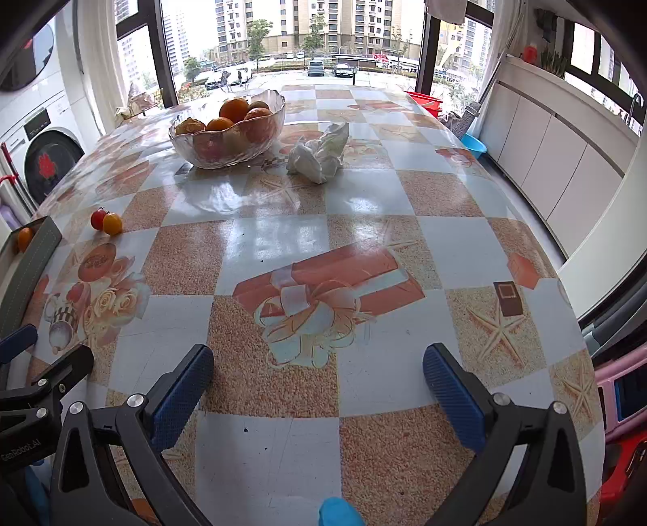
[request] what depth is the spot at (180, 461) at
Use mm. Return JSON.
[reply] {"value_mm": 79}
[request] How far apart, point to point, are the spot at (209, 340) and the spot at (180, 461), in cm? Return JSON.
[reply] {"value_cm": 6.6}
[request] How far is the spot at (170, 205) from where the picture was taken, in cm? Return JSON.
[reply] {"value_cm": 18.2}
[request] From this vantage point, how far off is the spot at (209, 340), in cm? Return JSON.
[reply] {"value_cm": 11.6}
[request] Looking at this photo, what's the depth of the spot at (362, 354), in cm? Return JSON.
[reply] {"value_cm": 11.3}
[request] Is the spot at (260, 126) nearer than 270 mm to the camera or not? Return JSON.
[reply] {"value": true}
